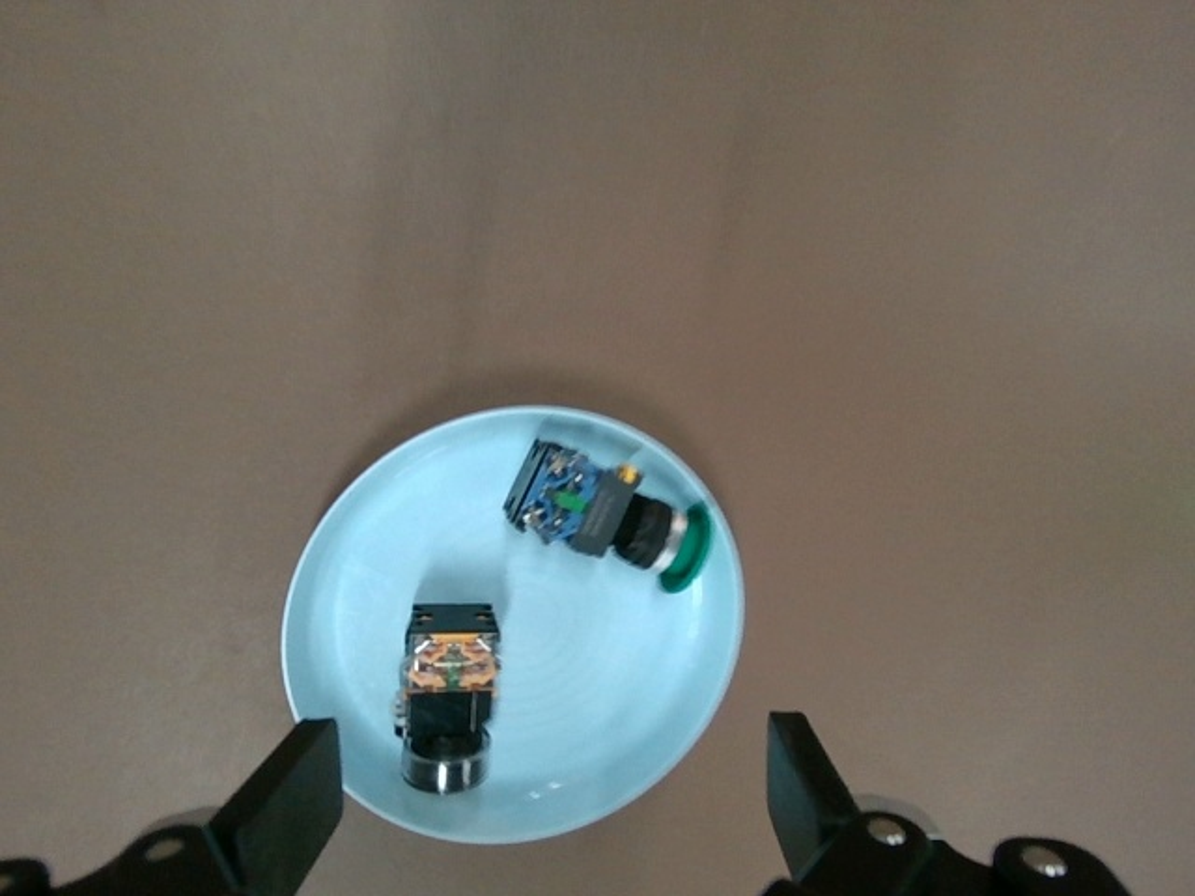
> Does the orange switch at pixel (449, 695) exceed the width that fits between gripper fingers opened to 0.02 metres?
yes
> Which direction must the blue plate at pixel (337, 579) be moved, horizontally, to be centred in the photograph?
right
> The location of the blue plate at pixel (337, 579): how do I move the orange switch at pixel (449, 695) there, using the camera's left/right, up/down and forward/back? I need it in meters. A rough figure will do.
left 0.05 metres, then up 0.04 metres, then forward 0.01 metres
